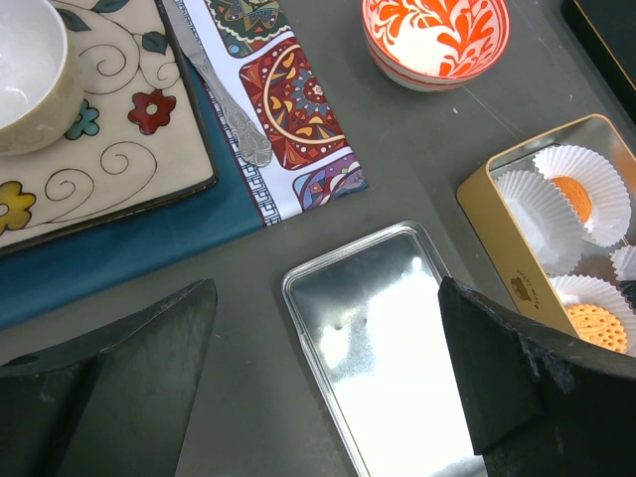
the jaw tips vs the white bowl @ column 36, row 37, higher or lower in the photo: lower
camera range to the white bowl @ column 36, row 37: 273 millimeters
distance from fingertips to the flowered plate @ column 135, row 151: 218 millimeters
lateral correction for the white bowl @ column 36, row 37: left: 207 millimeters
